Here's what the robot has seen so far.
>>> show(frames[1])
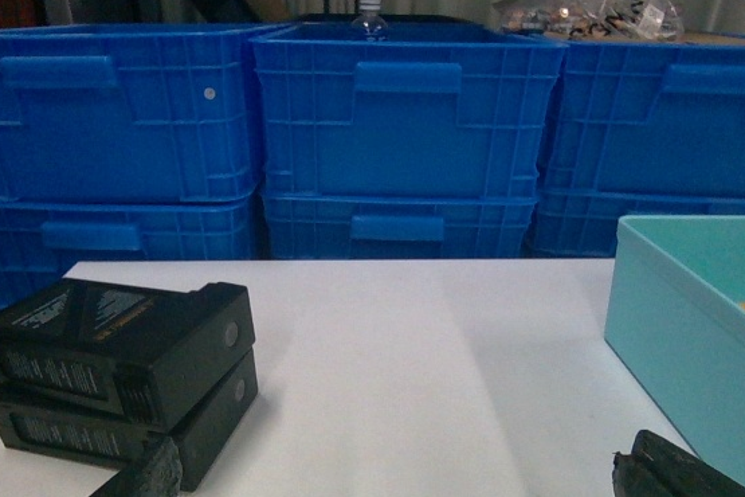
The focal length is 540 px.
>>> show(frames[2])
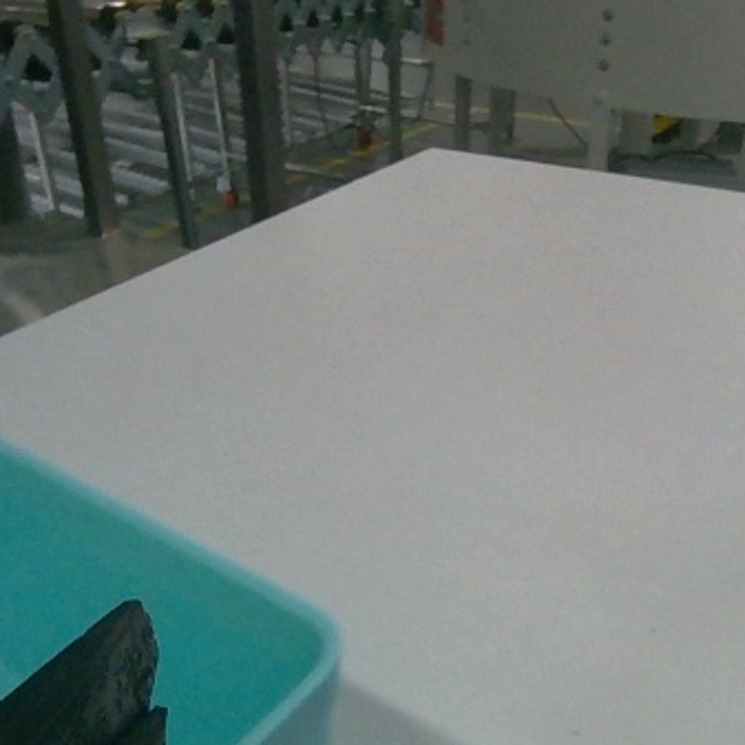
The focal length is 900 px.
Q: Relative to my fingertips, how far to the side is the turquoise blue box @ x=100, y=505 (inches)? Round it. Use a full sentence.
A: Measured sideways from the fingers, the position of the turquoise blue box @ x=100, y=505 is 4 inches to the left.
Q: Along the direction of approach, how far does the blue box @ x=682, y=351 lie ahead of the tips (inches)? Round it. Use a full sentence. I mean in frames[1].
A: Looking down the gripper's axis, the fingertips are behind the blue box @ x=682, y=351 by 8 inches.
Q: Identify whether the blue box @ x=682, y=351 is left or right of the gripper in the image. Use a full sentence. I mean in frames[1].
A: For alignment with the blue box @ x=682, y=351, the direction of travel is right.
